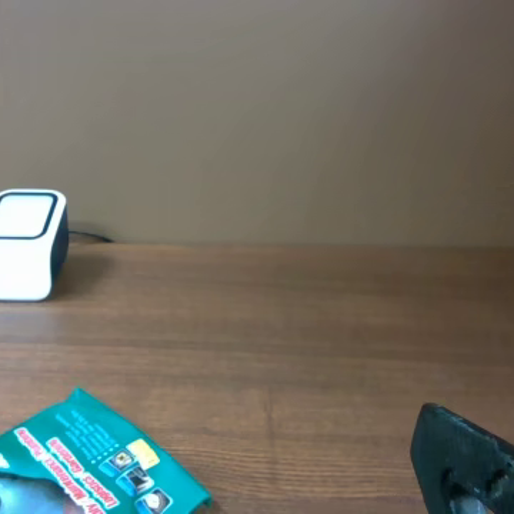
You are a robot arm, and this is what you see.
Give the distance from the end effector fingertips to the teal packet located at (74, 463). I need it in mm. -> I'd put it at 221 millimetres.
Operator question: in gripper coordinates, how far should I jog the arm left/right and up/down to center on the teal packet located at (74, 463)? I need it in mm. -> Move 71 millimetres to the left and 162 millimetres down.
